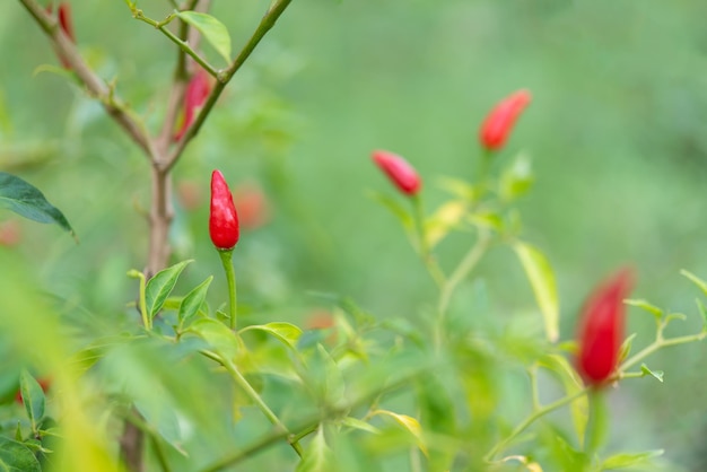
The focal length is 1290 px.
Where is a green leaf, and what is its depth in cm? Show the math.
Pixel: (541, 286)
Edges: (526, 243), (558, 337)
Apparent size = √((558 - 526)² + (337 - 243)²) = 99 px
Real size ≈ 3.6 cm
Depth = focal length × real size / apparent size = 1290 × 3.6 / 99 = 46.9 cm
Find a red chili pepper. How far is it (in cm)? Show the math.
Pixel: (603, 329)
Edges: (588, 384), (620, 270)
Apparent size = √((620 - 588)² + (384 - 270)²) = 118 px
Real size ≈ 3.0 cm
Depth = focal length × real size / apparent size = 1290 × 3.0 / 118 = 32.8 cm
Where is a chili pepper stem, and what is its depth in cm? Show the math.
Pixel: (230, 285)
Edges: (226, 250), (234, 330)
Apparent size = √((234 - 226)² + (330 - 250)²) = 80 px
Real size ≈ 2.3 cm
Depth = focal length × real size / apparent size = 1290 × 2.3 / 80 = 37.1 cm
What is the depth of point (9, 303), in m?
0.25
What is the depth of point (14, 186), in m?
0.36
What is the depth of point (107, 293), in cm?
44.8
